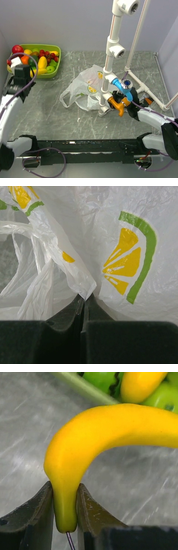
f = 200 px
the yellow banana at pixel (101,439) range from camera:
5.6 inches
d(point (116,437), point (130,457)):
8.9 inches
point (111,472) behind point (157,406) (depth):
2.1 inches
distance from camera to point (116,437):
5.8 inches
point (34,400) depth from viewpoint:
13.7 inches
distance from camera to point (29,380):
13.8 inches
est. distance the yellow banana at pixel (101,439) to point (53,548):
10.1 inches
